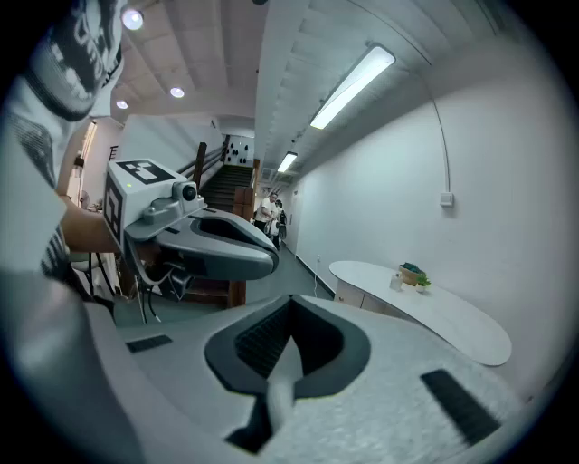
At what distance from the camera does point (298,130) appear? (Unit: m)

Approx. 2.258m.

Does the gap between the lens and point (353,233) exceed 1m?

Yes.

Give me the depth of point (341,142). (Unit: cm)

Approx. 204.6cm.

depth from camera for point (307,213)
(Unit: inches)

Approx. 128.5in.

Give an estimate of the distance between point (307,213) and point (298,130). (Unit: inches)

Approx. 71.8in.

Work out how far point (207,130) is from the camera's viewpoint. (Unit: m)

Approx. 3.208m.

